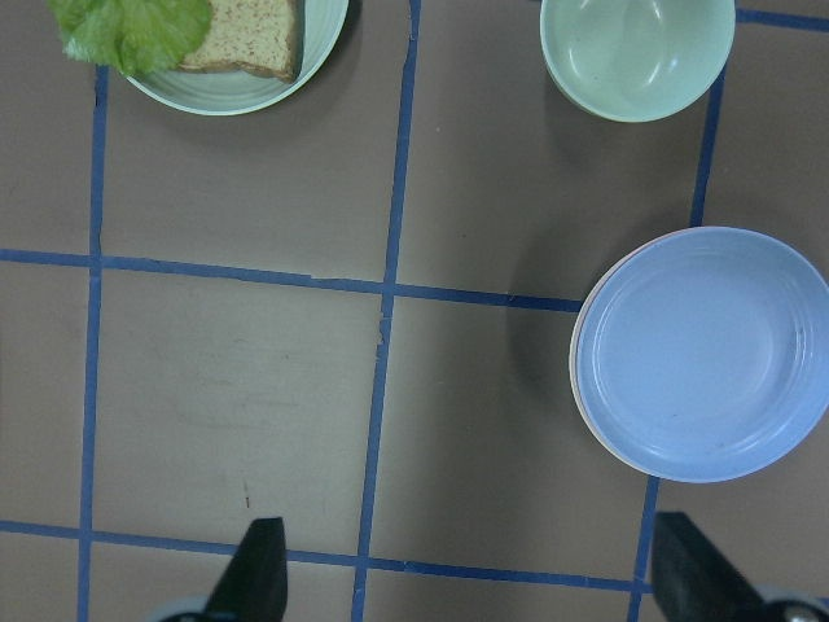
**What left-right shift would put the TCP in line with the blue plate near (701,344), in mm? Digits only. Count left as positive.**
-222

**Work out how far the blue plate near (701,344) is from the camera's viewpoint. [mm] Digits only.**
496

